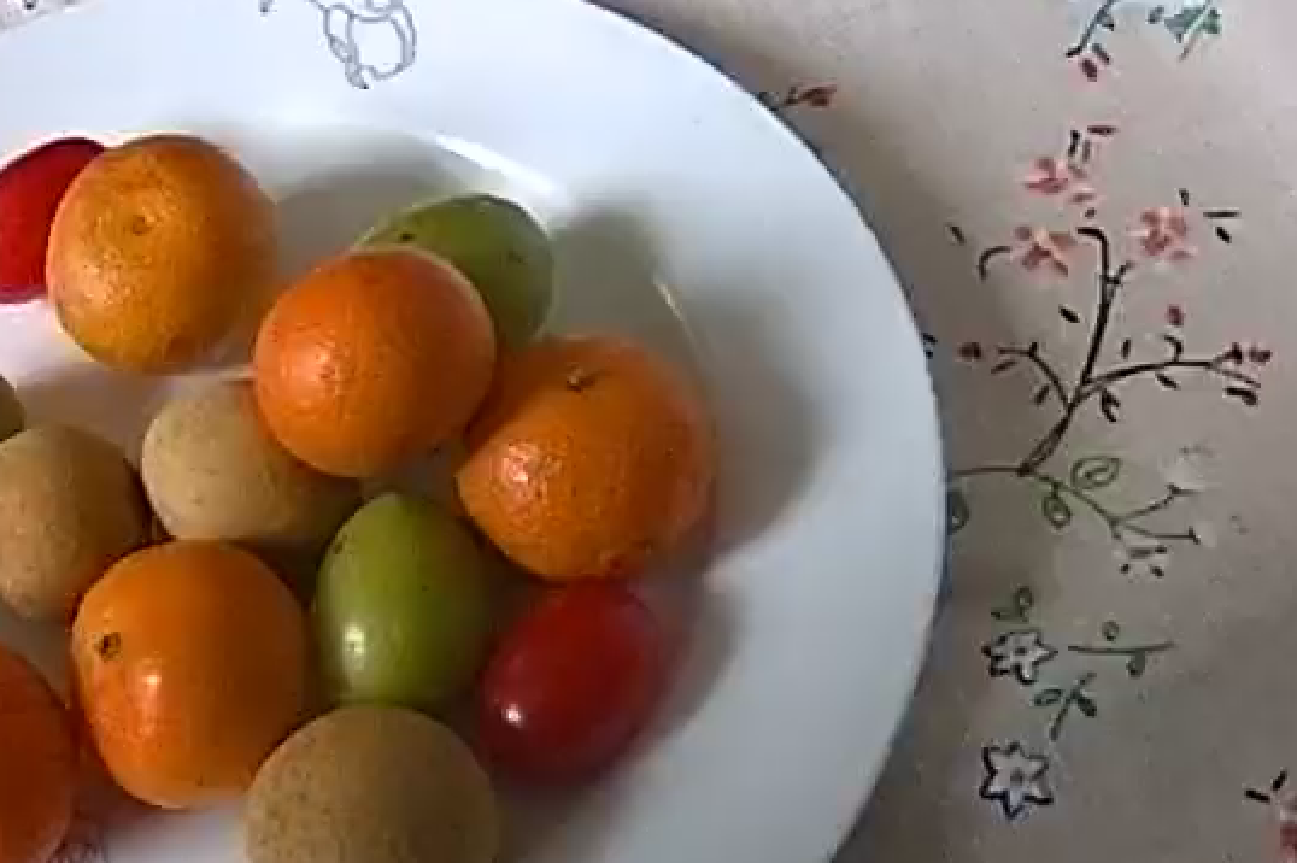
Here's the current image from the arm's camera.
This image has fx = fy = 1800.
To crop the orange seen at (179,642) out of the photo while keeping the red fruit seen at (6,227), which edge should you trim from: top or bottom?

bottom

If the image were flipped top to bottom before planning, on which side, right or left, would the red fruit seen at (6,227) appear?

left

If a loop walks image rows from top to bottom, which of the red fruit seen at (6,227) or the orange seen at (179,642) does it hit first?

the red fruit

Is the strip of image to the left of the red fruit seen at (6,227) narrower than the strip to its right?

yes

